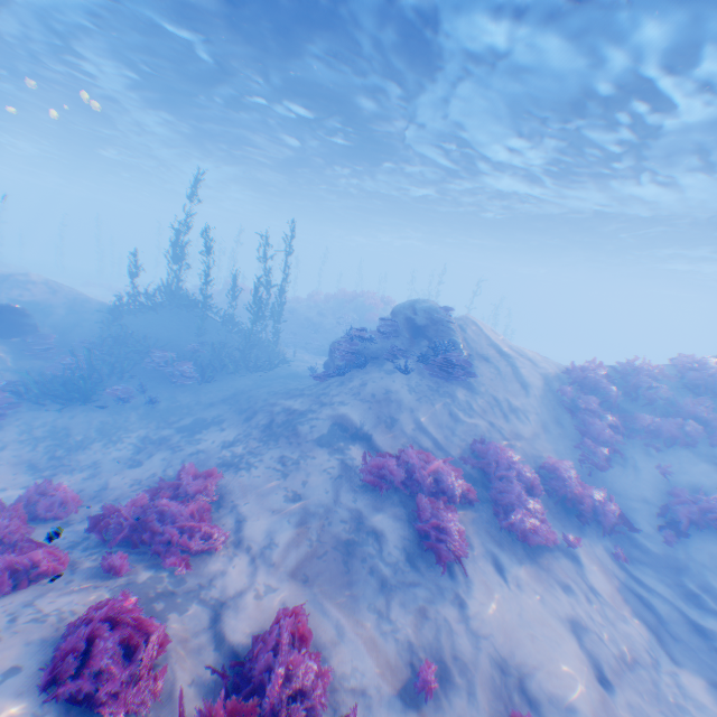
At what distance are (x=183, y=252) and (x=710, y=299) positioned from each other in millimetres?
78796

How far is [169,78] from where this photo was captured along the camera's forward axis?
55.3ft

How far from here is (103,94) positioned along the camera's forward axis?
20062mm

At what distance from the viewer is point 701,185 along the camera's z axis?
17.9m

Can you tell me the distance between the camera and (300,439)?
32.5ft

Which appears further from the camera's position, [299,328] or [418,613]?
[299,328]

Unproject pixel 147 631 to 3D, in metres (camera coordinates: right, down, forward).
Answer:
(-2.34, 3.03, 3.98)

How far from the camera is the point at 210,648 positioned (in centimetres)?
465

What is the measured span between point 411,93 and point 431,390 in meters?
12.0

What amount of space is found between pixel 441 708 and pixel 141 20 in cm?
2068

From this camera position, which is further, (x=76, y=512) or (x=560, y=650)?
(x=76, y=512)

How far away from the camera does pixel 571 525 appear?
8.91m

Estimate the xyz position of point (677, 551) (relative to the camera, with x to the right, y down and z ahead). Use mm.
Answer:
(8113, 4919, 9125)

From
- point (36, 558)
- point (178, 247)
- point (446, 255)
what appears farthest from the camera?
point (446, 255)

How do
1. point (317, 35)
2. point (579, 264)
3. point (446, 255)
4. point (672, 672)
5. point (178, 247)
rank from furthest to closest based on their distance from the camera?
point (446, 255), point (579, 264), point (178, 247), point (317, 35), point (672, 672)

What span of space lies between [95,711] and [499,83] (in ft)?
58.5

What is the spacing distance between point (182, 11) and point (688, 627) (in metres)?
22.0

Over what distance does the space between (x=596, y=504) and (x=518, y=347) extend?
21.3 ft

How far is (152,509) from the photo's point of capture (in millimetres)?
6770

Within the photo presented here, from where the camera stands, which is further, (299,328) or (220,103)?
(299,328)

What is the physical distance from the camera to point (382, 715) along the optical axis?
183 inches

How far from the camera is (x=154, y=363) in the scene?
1528 cm

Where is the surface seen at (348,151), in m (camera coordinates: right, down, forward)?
(-0.58, -12.69, 22.02)
